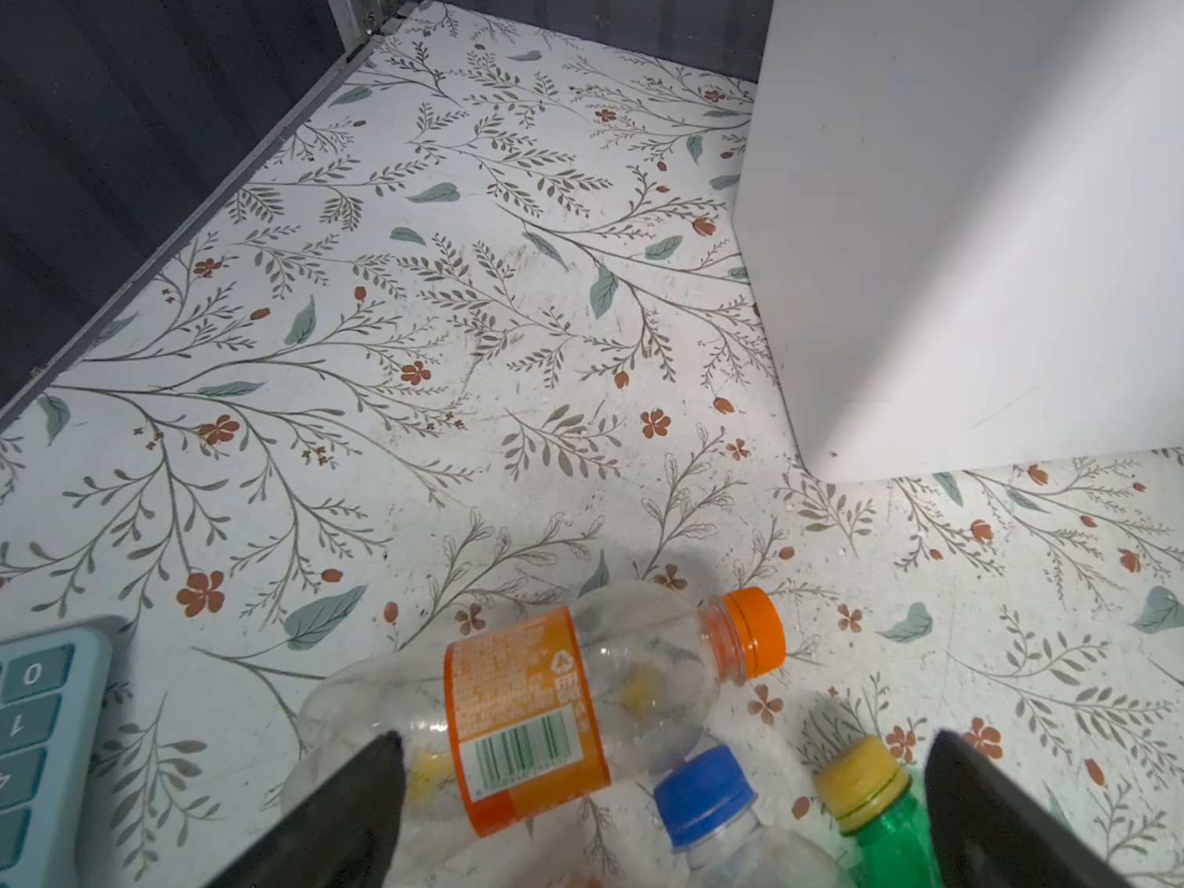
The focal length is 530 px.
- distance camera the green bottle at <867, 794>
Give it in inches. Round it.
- Somewhere near 7 inches.
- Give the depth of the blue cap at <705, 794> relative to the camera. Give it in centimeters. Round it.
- I'd estimate 17 centimeters.
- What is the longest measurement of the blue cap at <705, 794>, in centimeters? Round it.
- Somewhere around 3 centimeters.
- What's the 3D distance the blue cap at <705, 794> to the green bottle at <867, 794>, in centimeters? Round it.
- roughly 6 centimeters
